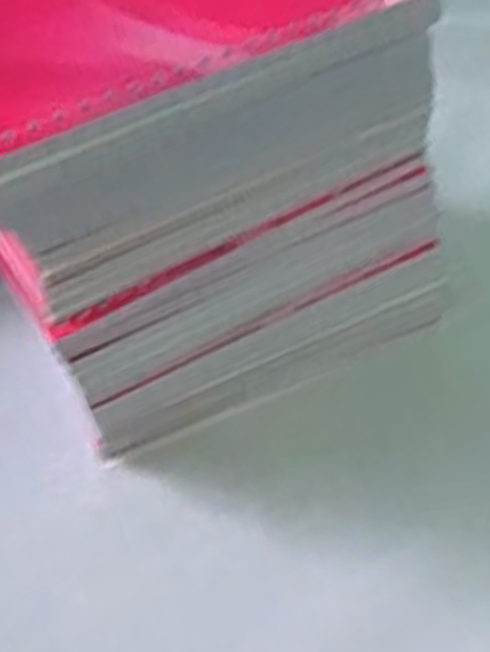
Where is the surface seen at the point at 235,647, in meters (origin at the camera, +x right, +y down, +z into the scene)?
(-0.002, 0.094, 0.322)

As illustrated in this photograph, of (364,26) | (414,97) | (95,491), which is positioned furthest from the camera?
(95,491)

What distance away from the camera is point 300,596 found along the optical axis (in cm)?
32.8

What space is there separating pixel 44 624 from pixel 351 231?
151 millimetres

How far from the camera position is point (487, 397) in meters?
0.354

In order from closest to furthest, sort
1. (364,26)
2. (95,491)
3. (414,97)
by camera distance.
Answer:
(364,26) < (414,97) < (95,491)

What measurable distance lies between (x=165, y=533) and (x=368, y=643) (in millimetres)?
73

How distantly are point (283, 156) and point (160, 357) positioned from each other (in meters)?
0.077

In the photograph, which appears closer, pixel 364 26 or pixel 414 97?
pixel 364 26

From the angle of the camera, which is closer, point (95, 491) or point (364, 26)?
point (364, 26)

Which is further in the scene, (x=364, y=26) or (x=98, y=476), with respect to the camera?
(x=98, y=476)

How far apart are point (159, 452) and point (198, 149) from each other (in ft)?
0.430

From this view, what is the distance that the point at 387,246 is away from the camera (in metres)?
0.348

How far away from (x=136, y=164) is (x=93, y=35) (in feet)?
0.110

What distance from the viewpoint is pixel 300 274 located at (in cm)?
33.7

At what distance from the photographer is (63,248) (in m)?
0.284

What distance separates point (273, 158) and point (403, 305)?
0.327 ft

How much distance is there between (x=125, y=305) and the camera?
1.010 ft

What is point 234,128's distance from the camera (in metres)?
0.273

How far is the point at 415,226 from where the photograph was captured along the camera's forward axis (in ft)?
1.142

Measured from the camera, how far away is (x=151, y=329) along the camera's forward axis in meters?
0.321

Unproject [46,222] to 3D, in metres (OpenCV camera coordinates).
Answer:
(-0.049, -0.026, 0.271)

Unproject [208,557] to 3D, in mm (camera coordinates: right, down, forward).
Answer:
(-11, 72, 340)
